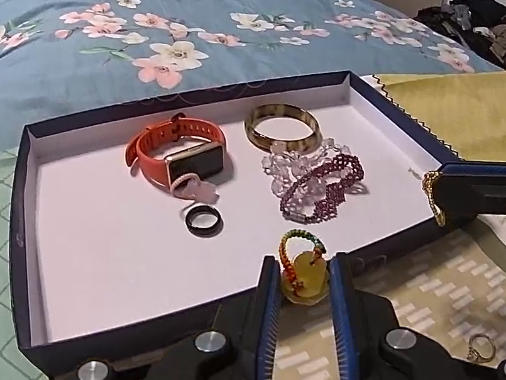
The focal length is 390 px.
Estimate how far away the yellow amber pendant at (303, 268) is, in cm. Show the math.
True span ≈ 2.7 cm
Endpoints: (300, 229), (306, 305)
Span in the image = √((306 - 300)² + (305 - 229)²) = 76 px
Depth = focal length × true span / span in the image = 390 × 2.7 / 76 = 13.9 cm
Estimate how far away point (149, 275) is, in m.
0.20
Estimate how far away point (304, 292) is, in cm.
12.7
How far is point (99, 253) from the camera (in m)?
0.20
